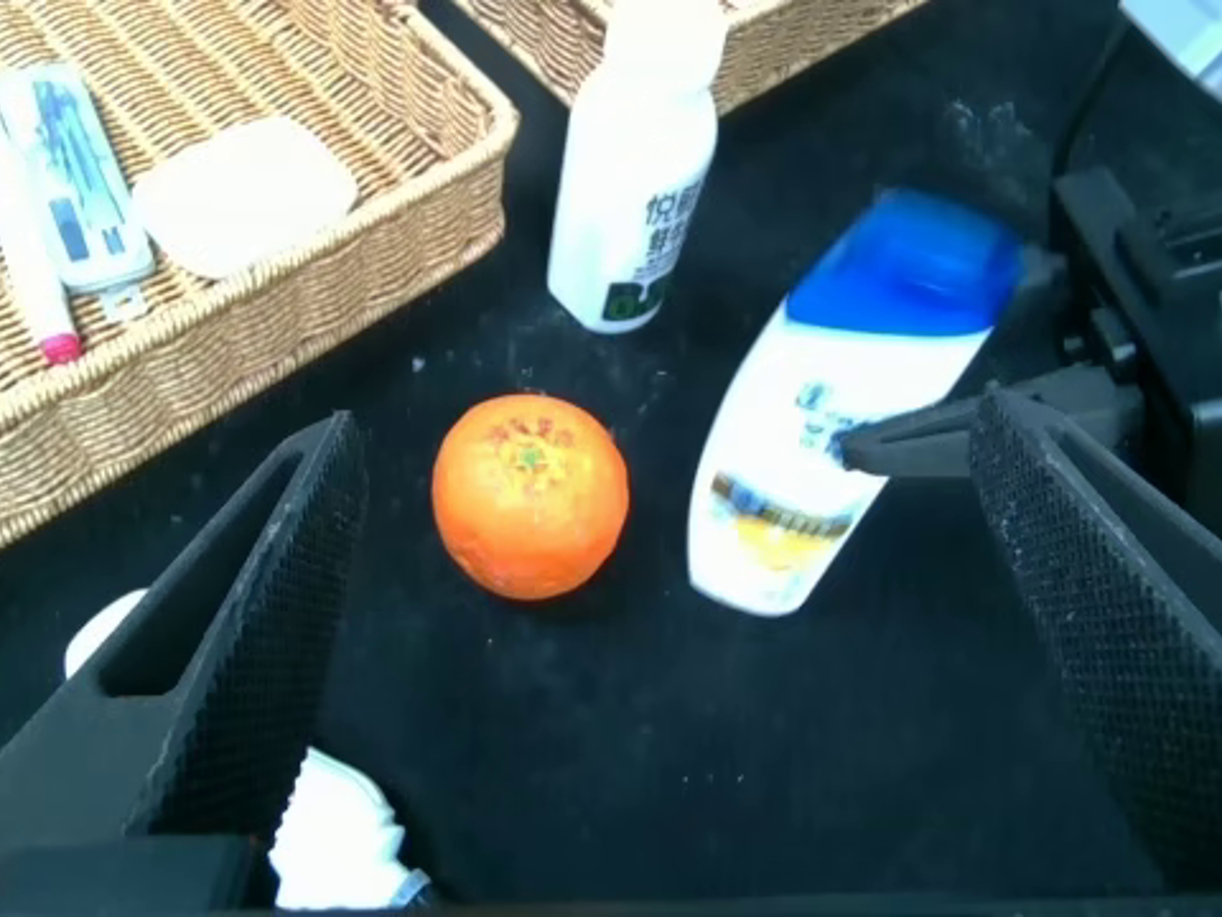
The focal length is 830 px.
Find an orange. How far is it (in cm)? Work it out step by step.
Location: (528, 485)
Edges: (530, 396), (530, 599)
Size in pixels = 599 − 396 = 203 px
True size ≈ 7.3 cm
Depth = focal length × true size ÷ size in pixels = 830 × 7.3 ÷ 203 = 29.8 cm
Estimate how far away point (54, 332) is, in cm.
32.4
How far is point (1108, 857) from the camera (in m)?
0.313
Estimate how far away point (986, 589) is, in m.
0.359
